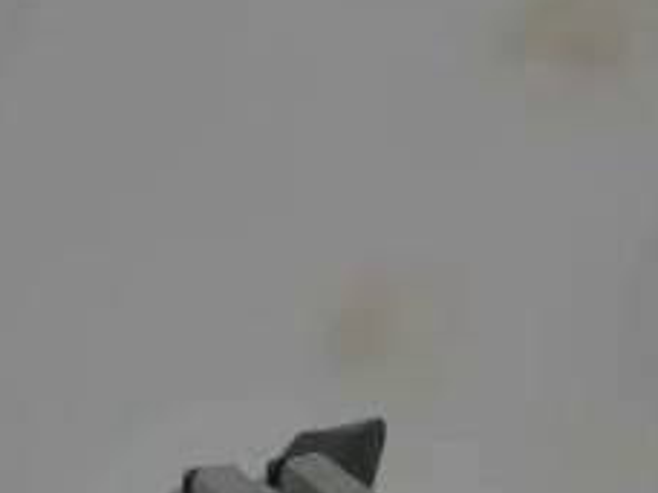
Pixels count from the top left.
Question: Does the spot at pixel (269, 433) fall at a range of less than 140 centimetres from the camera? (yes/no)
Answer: Yes

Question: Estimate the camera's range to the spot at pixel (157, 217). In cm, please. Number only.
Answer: 60.5

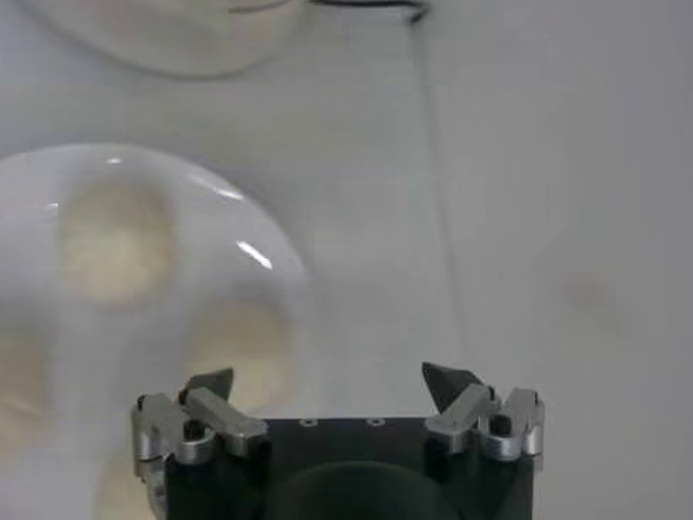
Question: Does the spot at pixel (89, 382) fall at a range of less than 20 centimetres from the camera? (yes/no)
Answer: No

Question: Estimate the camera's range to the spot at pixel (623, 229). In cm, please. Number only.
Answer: 38.5

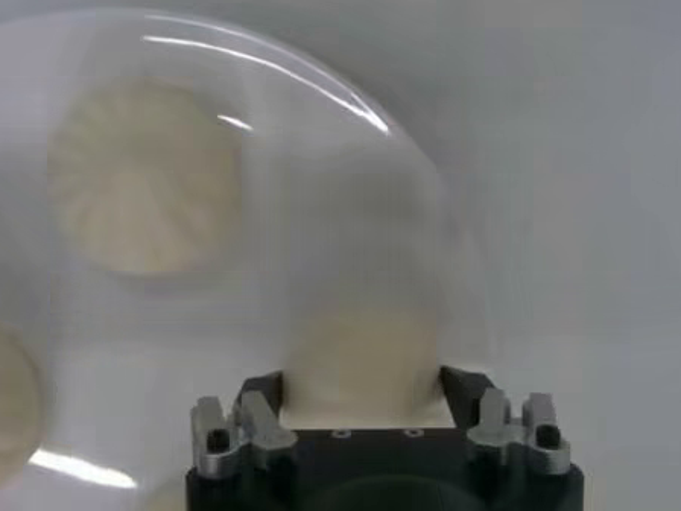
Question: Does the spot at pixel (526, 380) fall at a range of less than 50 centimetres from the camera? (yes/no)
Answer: Yes

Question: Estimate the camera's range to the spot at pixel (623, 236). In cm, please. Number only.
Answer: 29.3

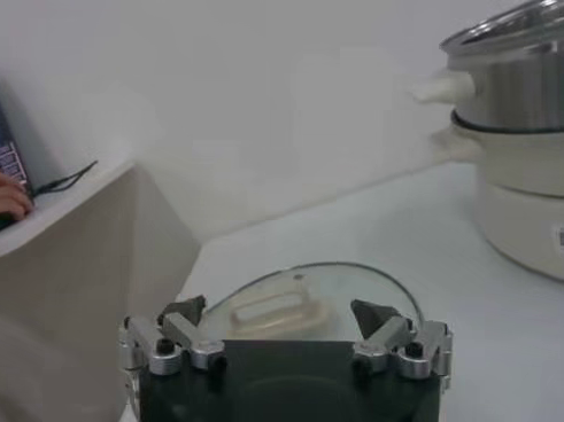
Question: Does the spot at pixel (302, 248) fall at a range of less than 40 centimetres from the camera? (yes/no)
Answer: No

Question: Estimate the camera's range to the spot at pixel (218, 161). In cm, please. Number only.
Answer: 67.9

